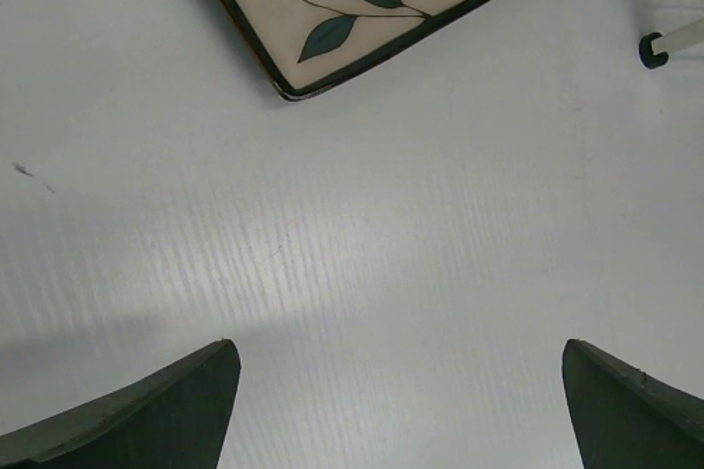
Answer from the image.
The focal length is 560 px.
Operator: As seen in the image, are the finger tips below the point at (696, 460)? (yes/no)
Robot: No
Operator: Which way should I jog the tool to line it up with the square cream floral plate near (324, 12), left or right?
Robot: Left
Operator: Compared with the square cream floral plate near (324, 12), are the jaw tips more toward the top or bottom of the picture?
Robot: Bottom
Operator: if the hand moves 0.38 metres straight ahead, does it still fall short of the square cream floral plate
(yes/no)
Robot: No
